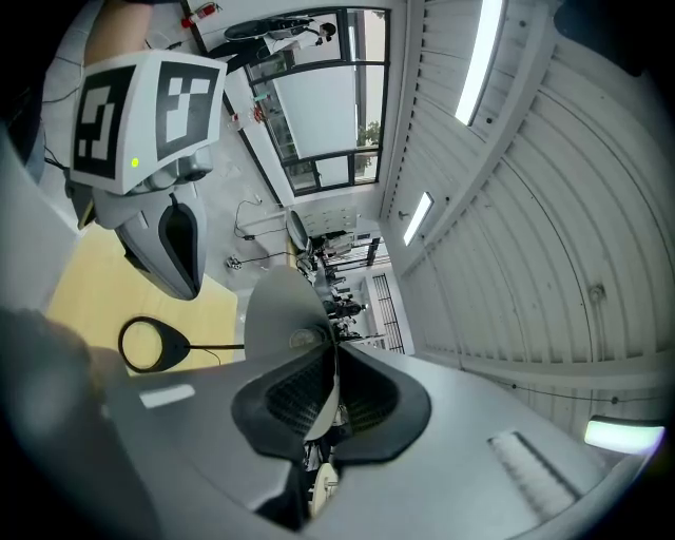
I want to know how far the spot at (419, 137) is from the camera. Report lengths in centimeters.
828.1 cm
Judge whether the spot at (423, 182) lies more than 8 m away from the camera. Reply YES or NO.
YES
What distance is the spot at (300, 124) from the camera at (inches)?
336.3 in
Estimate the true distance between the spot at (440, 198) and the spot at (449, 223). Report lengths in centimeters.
179.6 cm
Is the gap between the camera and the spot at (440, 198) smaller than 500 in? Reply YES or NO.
YES
